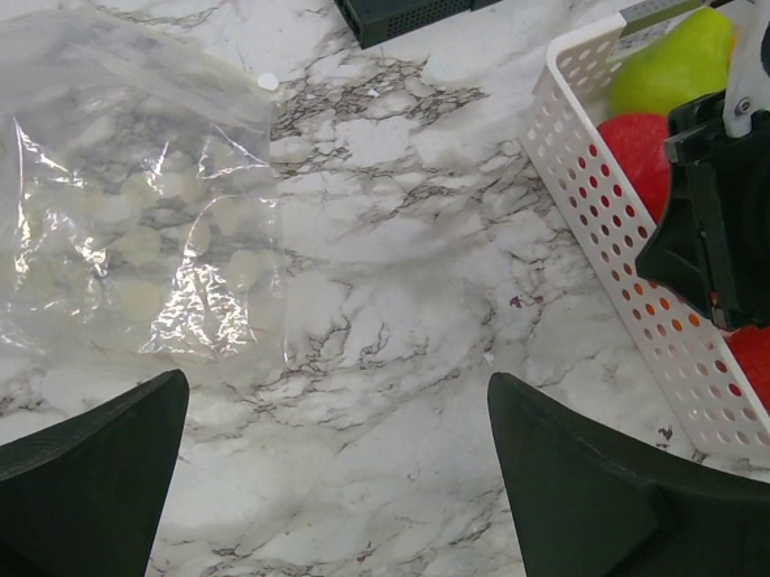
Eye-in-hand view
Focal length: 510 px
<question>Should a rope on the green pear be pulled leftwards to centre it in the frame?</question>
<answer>Yes.</answer>
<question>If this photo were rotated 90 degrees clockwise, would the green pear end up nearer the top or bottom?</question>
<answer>Bottom.</answer>
